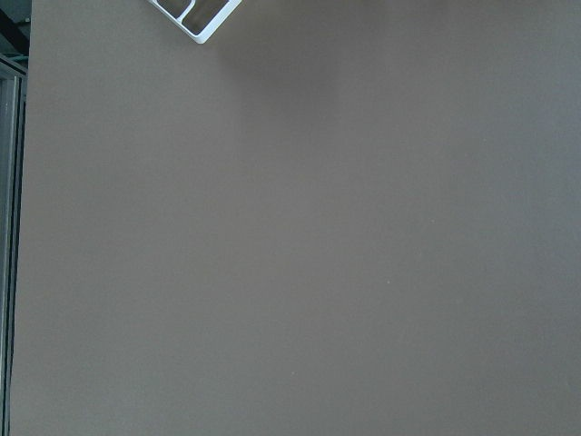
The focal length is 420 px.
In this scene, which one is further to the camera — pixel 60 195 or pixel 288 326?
pixel 60 195

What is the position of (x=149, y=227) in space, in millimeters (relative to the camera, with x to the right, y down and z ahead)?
(-128, 6, 382)

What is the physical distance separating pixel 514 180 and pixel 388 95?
12.9 centimetres

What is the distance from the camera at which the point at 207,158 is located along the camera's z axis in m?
0.381

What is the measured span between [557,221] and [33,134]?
1.560ft

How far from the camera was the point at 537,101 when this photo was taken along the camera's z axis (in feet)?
1.183

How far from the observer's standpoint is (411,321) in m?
0.359

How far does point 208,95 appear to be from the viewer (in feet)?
1.262

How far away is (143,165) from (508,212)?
323mm

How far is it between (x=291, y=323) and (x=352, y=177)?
5.43 inches

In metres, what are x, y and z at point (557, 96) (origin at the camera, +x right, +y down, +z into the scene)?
(0.228, -0.106, 0.359)

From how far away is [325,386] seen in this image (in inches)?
14.23

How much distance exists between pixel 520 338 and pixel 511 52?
0.244 m

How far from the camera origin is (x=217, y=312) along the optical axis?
1.223 feet

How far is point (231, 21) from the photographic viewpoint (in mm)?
387

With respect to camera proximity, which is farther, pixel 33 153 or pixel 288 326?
pixel 33 153

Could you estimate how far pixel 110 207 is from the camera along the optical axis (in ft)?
1.266

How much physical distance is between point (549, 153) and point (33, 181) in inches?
18.19

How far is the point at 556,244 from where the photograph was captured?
353 millimetres

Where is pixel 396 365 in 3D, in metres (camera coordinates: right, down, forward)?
(0.089, 0.123, 0.358)
